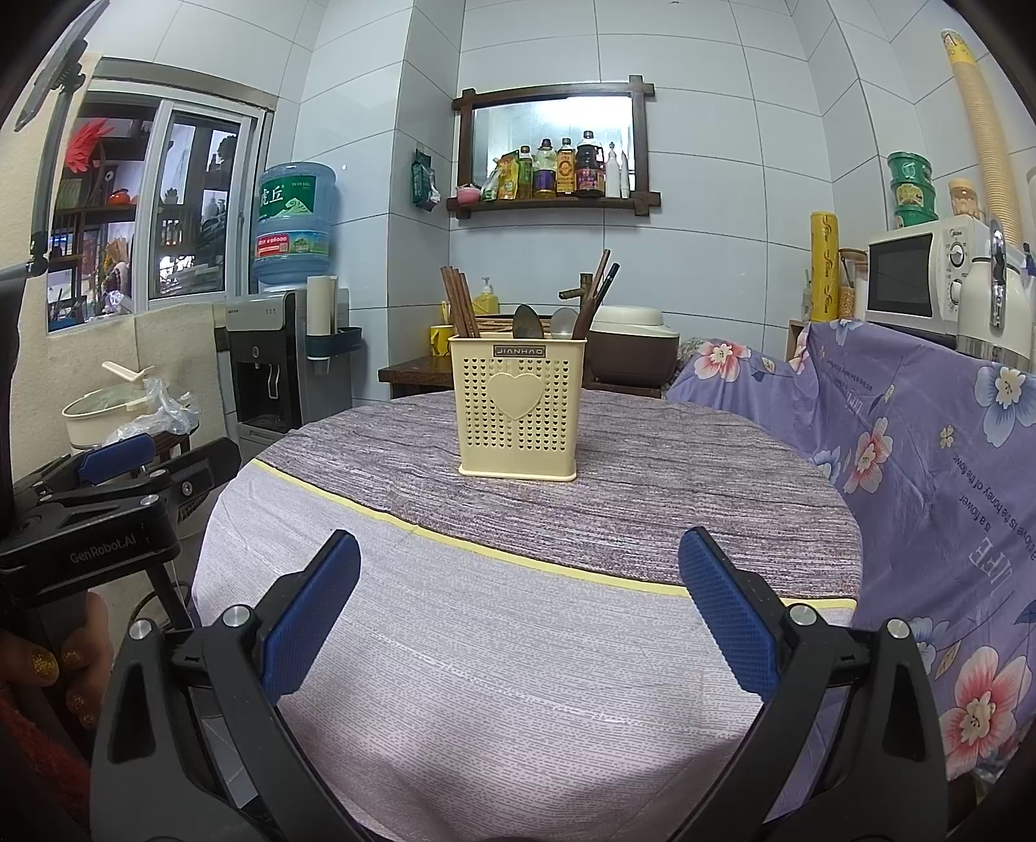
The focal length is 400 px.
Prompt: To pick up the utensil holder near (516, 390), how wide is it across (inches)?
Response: 5.1 inches

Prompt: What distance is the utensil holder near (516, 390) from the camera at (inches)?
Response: 16.1 inches

